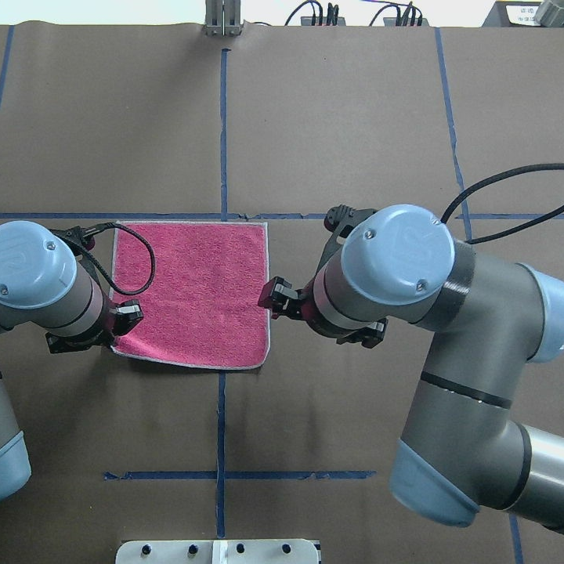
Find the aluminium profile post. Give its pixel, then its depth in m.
(222, 18), 0.992 m
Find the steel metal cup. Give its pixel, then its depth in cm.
(551, 12), 107.8 cm
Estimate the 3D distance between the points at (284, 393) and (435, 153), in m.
0.49
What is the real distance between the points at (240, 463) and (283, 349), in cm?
17.4
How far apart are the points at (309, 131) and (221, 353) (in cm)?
42.6
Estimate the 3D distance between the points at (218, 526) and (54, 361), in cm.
33.2
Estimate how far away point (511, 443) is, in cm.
43.7
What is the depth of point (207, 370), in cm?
80.8
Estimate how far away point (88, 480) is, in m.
0.76
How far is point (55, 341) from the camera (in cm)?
69.0
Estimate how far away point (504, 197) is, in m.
0.92
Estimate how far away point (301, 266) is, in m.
0.86
